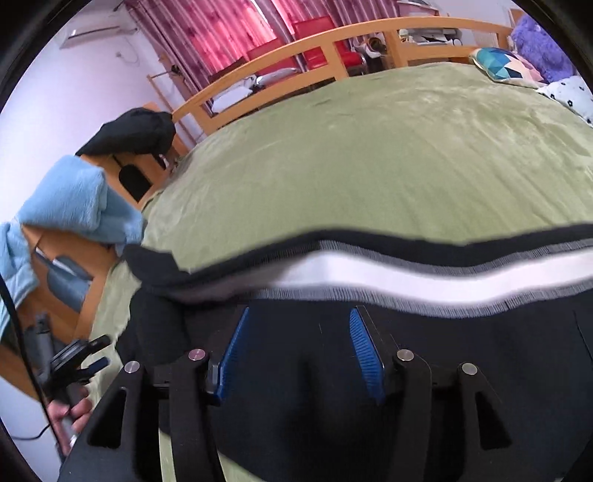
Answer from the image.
(1) Not the pixel distance, the real one: how far is the point at (116, 323) from the point at (168, 230)? Measure in cm. No need to be exact.
Solution: 29 cm
(2) From this vantage point, how far off is the point at (178, 203)? Measure in cm. No need to be exact.
Solution: 63 cm
(3) With the point at (116, 323) as zero, what's the depth of the point at (361, 76)? Measure in cm. No need to be exact.
Solution: 30 cm
(4) Depth of the point at (426, 175) from the viewer? Measure in cm. No need to be exact.
Solution: 28 cm
(5) How far off is the point at (360, 150) from whoever took this picture? Measure in cm. No need to be exact.
Solution: 39 cm
(6) Figure out whether the point at (379, 346) or the point at (168, 230) is nearer the camera.
Solution: the point at (379, 346)
(7) Report the point-to-point distance between the point at (360, 150) and the point at (361, 76). Measure in cm. No need to be exact.
Solution: 61 cm
